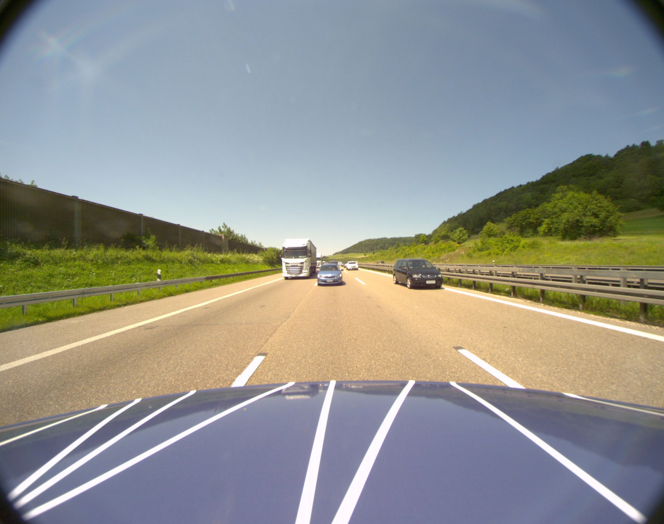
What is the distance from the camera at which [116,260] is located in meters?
14.7

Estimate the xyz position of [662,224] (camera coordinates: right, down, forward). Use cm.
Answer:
(10408, -1278, 7362)

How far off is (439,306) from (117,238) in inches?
846

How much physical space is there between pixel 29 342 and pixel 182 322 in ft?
9.93

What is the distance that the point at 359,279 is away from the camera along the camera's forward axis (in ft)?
70.1

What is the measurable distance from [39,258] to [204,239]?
18.8 meters

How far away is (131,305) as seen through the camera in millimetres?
9667

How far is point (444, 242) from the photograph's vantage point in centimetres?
7793

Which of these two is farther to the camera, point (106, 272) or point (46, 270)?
point (106, 272)

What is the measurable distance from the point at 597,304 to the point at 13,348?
1451 cm

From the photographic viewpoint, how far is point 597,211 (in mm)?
45355

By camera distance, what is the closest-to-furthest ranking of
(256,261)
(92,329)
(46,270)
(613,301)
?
(613,301)
(92,329)
(46,270)
(256,261)

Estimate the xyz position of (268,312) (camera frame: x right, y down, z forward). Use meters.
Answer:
(-2.21, 1.64, 7.94)

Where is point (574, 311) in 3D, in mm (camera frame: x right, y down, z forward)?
(7384, 1436, 7125)

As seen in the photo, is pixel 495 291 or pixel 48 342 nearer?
pixel 48 342

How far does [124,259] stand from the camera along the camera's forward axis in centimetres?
1523

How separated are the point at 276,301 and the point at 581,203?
66.2m

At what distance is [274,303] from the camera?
9853mm

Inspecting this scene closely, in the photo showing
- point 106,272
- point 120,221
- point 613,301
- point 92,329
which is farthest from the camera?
point 120,221

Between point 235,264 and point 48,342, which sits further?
point 235,264

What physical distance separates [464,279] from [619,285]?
5765mm

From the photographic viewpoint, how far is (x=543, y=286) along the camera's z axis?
302 inches

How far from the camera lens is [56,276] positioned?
10.7 metres
